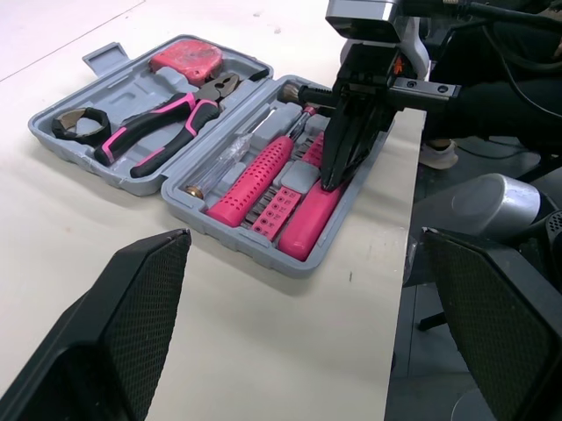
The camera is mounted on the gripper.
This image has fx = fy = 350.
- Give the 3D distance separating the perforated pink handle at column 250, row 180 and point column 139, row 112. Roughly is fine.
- 5 inches
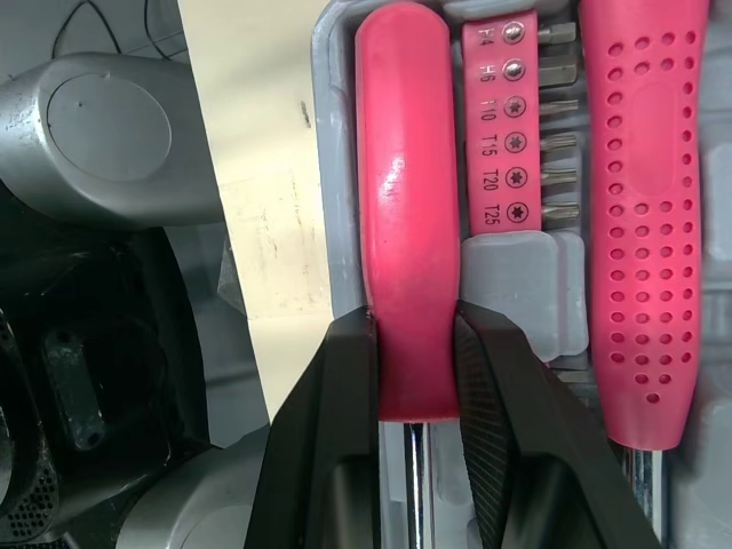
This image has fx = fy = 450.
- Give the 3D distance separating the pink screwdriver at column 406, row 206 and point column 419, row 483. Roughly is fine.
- 3 inches
